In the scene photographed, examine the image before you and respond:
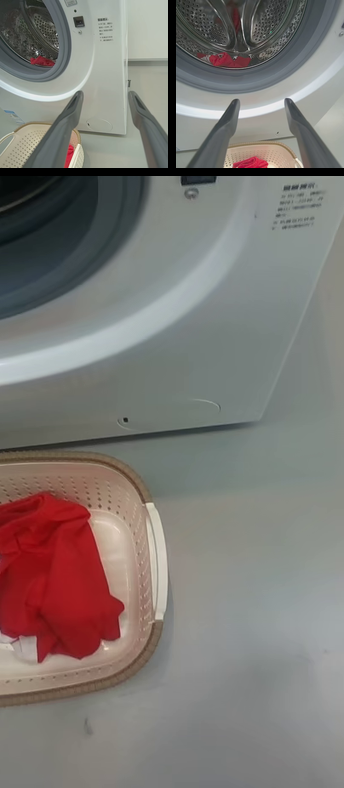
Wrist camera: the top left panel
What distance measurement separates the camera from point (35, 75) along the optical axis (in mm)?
413

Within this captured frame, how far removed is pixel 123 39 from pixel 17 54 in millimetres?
427

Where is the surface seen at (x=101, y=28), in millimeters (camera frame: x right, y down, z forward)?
(38, -116, 246)

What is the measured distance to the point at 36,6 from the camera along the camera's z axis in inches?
26.94

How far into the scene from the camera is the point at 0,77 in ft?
1.55

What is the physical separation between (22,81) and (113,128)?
0.40 metres

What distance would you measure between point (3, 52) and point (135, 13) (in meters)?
0.75

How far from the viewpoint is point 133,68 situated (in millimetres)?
936

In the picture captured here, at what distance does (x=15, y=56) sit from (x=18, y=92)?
139mm

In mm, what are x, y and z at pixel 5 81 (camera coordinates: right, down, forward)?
(-299, -6, 480)

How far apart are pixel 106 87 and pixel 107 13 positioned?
7.29 inches

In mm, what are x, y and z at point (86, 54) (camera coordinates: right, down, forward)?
(7, -77, 310)

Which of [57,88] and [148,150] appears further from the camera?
[57,88]

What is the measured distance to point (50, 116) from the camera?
0.51 metres

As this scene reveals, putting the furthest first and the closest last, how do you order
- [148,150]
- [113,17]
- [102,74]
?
[102,74]
[113,17]
[148,150]

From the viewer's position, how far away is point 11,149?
1.471ft

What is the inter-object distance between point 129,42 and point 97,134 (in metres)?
0.69

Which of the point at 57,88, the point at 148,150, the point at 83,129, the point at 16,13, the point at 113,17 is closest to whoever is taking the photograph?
the point at 148,150

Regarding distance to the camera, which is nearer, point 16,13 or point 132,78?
point 16,13

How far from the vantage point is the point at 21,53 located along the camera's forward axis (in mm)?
566

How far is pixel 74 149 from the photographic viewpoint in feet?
1.52

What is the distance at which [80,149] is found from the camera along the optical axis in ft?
1.21

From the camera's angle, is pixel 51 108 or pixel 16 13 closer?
pixel 51 108
